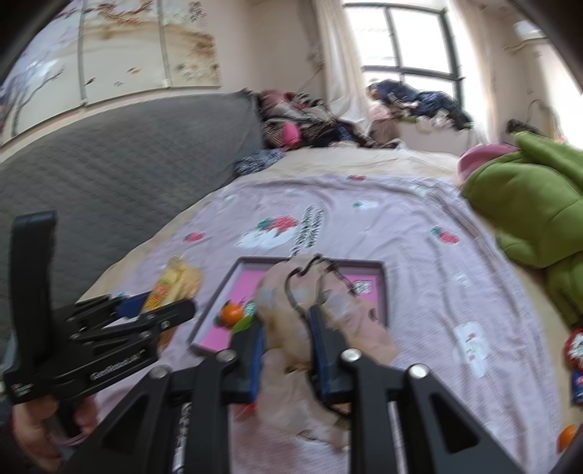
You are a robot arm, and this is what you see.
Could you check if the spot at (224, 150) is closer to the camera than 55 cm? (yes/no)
no

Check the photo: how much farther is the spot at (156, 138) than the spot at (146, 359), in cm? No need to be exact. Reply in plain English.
67 cm.

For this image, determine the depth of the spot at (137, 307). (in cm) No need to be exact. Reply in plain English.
It's roughly 17 cm from the lens.

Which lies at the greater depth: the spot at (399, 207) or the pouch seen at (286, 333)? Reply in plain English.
Looks like the spot at (399, 207).

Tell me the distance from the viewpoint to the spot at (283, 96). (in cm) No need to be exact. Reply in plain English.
167 cm, roughly.

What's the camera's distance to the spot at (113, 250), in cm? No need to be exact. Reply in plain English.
I'd say 62 cm.

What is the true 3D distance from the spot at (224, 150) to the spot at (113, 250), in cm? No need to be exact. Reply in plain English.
approx 87 cm

